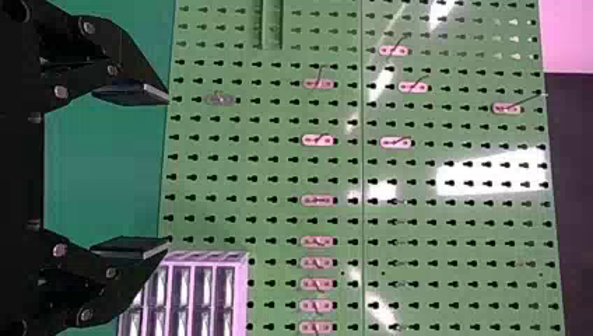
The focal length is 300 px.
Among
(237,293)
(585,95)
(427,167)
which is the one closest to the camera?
(237,293)

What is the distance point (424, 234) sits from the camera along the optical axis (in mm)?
746

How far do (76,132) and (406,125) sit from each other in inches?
27.64

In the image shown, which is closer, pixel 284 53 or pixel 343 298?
pixel 343 298

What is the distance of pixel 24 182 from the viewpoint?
3.54 inches

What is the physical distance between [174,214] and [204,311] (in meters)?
0.26

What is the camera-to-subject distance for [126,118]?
0.57 metres

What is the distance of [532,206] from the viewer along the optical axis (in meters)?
0.76

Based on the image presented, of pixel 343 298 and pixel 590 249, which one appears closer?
pixel 343 298

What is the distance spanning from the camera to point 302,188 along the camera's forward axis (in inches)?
29.51

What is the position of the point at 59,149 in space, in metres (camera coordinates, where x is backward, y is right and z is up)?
(-0.404, -0.319, 0.028)

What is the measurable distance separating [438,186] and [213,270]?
57.1 centimetres

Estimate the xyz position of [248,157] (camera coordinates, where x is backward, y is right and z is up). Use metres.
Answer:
(-0.754, -0.118, 0.031)

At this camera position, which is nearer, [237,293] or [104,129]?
[104,129]

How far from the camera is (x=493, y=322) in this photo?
0.72 metres

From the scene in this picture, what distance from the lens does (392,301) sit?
2.374 feet

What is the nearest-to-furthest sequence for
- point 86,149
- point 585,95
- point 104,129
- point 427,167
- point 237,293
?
1. point 86,149
2. point 104,129
3. point 237,293
4. point 427,167
5. point 585,95

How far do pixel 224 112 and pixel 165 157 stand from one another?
0.18 metres

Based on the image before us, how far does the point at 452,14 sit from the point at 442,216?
1.800 ft

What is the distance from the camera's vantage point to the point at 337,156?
30.00 inches

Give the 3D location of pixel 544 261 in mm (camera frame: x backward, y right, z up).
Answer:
(-746, 622, -227)

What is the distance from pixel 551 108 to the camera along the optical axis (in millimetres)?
951

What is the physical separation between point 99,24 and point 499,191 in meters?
0.89
